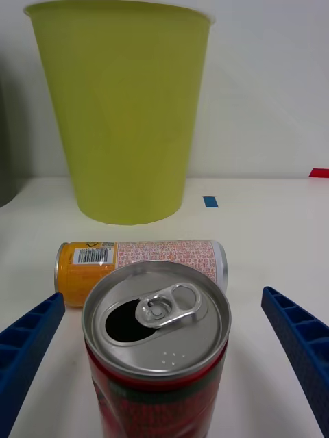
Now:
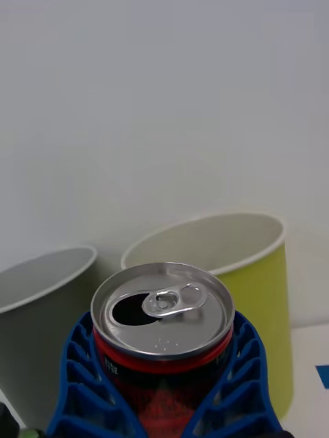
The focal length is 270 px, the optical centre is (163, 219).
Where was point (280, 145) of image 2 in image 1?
out of view
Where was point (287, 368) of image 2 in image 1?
[180, 178]
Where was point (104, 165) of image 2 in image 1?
out of view
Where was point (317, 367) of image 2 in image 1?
[203, 197]
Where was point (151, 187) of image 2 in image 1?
out of view
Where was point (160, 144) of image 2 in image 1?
out of view
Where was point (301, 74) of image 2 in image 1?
out of view
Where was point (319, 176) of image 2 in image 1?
[255, 15]
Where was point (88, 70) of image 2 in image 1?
out of view
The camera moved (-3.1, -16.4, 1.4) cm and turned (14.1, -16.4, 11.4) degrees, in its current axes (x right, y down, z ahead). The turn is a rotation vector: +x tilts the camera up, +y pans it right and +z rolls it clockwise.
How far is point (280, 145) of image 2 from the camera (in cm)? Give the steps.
Same point in image 1: out of view, so can't triangulate
Depth ≈ 37.4 cm
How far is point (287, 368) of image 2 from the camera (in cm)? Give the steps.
Same point in image 1: (180, 178)
Lens distortion: small
Without the rotation = (180, 178) rotated by (-14.1, 16.4, -11.4) degrees = (258, 234)
Parallax in y = 234 - 368 = -134 px
Pixels from centre = 234 - 219 = 15 px
Depth = (focal length * move down - pixels from centre * move ahead) / parallax = (270 * (-16.4) - 15 * 1.4) / (-134) = (-4428 - 21) / (-134) = -4449 / (-134) = 33.2 cm
